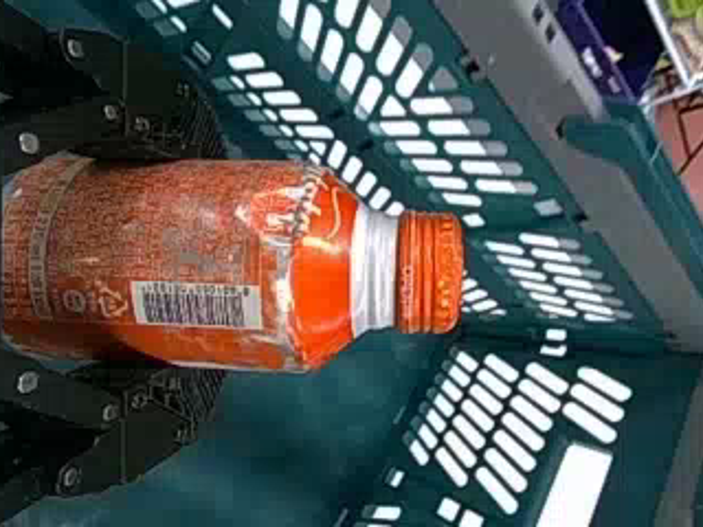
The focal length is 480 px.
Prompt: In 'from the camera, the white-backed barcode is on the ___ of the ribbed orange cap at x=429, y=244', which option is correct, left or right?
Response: Left

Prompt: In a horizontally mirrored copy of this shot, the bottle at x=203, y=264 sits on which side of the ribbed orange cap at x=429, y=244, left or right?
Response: Right

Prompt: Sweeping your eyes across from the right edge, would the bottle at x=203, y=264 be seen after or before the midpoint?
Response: After

